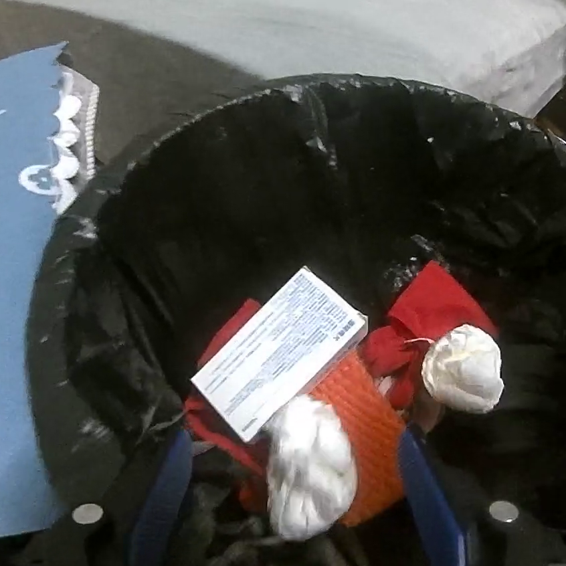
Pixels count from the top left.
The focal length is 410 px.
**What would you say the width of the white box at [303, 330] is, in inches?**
Approximately 2.2 in.

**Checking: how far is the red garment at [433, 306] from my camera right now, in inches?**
Approximately 11.4 in.

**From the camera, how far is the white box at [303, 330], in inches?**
Approximately 9.6 in.

